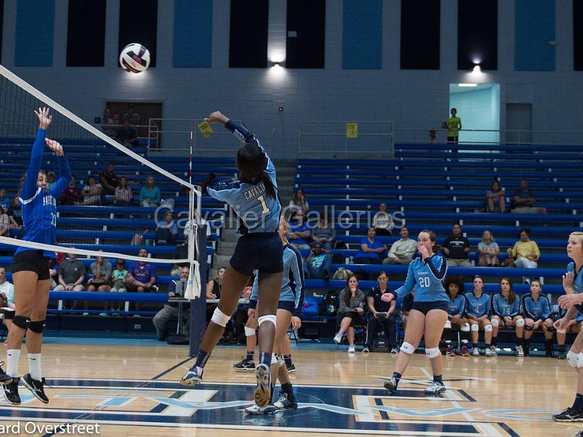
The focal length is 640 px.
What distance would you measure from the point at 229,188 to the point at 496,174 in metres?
15.5

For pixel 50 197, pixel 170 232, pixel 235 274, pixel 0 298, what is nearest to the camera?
pixel 235 274

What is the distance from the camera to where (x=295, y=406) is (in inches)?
237

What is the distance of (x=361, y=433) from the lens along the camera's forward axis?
4.91m

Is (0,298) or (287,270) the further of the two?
(0,298)

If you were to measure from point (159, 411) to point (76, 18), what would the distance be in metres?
18.5

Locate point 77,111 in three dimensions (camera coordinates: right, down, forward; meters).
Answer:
(-6.97, -3.48, 20.71)

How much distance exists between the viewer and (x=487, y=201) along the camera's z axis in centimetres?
1686

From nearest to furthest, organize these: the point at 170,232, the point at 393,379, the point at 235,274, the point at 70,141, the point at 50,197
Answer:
the point at 235,274 < the point at 50,197 < the point at 393,379 < the point at 170,232 < the point at 70,141

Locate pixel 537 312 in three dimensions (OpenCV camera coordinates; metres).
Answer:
(4.67, 1.79, 12.22)

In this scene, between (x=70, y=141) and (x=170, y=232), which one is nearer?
(x=170, y=232)

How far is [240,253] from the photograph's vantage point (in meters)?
4.60

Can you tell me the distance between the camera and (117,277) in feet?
44.0

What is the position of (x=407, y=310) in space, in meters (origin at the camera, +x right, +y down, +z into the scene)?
(1.43, 1.14, 7.91)

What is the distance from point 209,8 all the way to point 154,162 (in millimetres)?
6043

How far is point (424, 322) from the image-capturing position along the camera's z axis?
740cm

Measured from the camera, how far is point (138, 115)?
2018cm

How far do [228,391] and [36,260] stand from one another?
2.58m

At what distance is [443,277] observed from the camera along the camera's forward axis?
23.7ft

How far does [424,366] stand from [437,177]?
9.39 meters

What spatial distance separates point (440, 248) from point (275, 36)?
35.0 ft

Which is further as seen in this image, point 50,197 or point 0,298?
point 0,298

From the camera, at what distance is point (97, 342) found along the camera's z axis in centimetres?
1216
